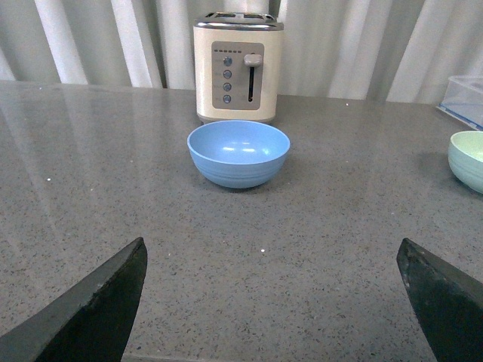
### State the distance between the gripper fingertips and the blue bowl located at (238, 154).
0.361 meters.

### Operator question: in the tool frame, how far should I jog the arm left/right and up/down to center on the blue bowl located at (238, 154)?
0.012 meters to the left; 0.118 meters down.

